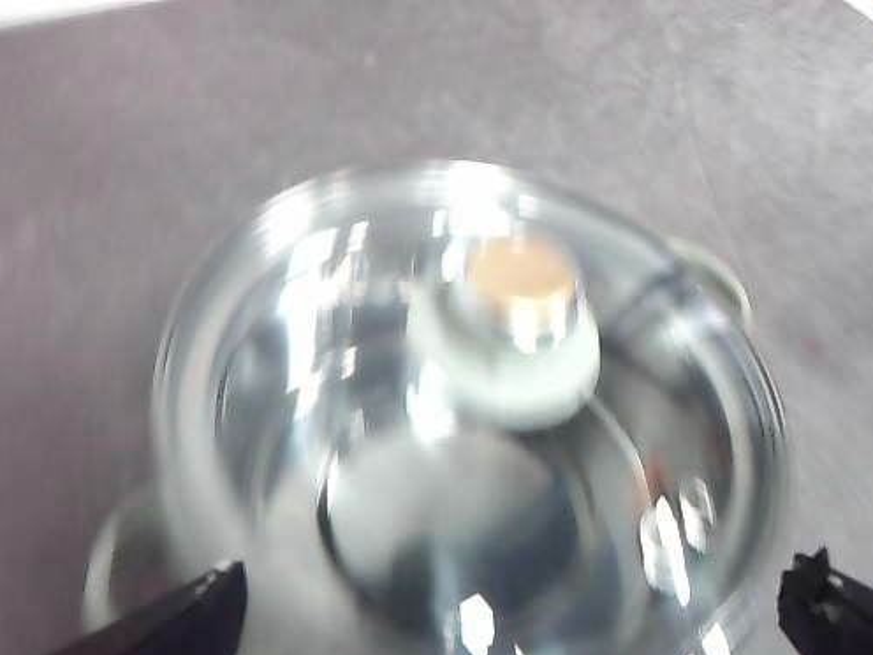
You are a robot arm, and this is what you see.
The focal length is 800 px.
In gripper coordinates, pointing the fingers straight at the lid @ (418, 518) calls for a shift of 5.0 cm left and 11.2 cm down.
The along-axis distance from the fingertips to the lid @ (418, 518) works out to 24.1 cm.
